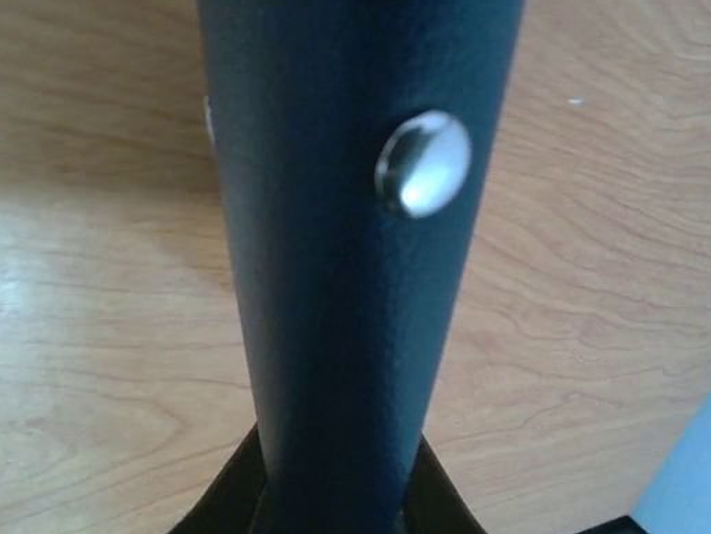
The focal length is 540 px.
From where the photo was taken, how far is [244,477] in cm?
6.5

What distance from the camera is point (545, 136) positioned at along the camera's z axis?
0.573 ft

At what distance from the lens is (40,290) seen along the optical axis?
0.378ft

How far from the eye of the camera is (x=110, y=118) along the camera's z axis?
106 mm

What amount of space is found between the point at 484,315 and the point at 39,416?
0.147 metres

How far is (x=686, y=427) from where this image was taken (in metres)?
0.399

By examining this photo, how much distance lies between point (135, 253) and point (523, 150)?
0.394 ft

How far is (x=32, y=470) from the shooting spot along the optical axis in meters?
0.136

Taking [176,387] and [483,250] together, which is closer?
[176,387]

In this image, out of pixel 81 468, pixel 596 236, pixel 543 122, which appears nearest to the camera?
pixel 81 468

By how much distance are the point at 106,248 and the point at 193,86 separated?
41 millimetres

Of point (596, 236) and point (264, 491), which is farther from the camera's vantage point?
point (596, 236)

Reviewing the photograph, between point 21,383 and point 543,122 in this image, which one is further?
point 543,122

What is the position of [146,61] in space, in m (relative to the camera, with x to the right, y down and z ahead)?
(-0.042, -0.041, 0.104)

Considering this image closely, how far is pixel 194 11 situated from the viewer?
105 millimetres

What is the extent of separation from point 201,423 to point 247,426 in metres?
0.016

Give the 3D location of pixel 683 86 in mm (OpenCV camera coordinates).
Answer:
(120, -66, 200)

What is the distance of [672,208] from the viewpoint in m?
0.239

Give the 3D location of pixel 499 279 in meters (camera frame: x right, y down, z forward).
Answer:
(0.052, 0.004, 0.199)

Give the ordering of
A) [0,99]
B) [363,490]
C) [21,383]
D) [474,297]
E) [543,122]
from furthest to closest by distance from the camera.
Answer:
1. [474,297]
2. [543,122]
3. [21,383]
4. [0,99]
5. [363,490]

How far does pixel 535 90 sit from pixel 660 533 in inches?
17.50

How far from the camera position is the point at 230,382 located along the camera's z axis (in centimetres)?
15.6
